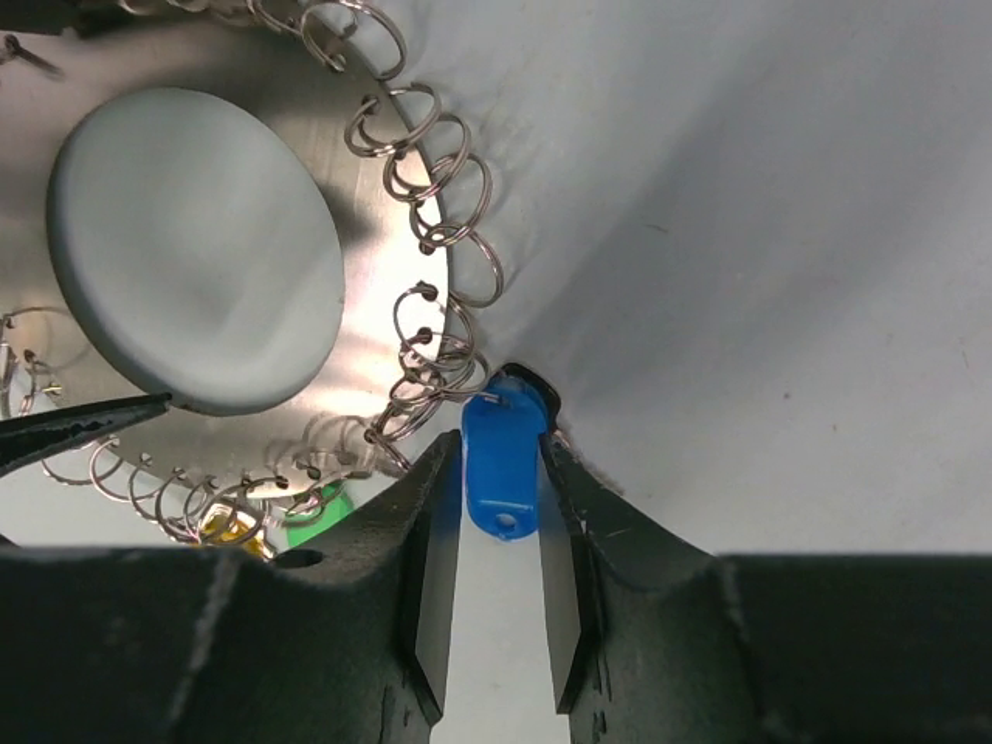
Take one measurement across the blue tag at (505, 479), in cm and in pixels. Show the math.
Actual span ~ 4.5 cm
Edge pixels: (505, 377), (505, 540)
Span in the image = 540 - 377 = 163 px
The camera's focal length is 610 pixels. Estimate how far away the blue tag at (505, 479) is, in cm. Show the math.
Depth = focal length * actual span / span in the image = 610 * 4.5 / 163 = 16.8 cm
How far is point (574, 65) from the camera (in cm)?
13.0
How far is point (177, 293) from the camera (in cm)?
16.8
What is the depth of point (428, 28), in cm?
13.3
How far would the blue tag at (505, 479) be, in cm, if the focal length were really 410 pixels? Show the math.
Depth = focal length * actual span / span in the image = 410 * 4.5 / 163 = 11.3 cm
